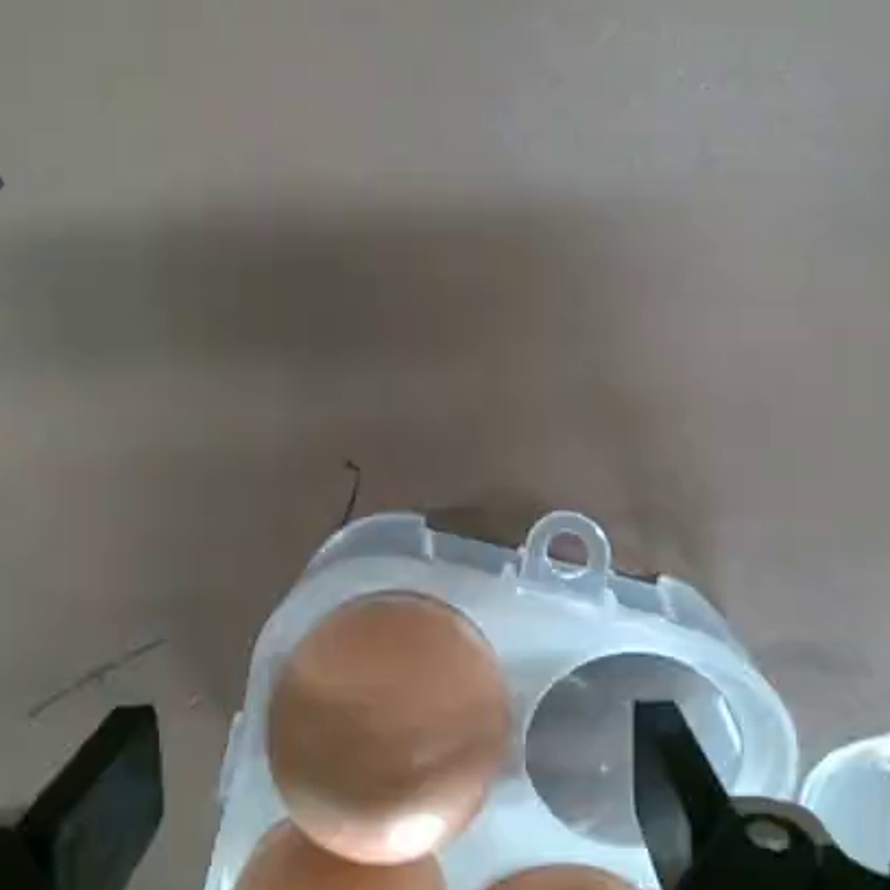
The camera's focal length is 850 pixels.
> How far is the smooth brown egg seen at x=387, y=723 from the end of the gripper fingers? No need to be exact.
2 centimetres
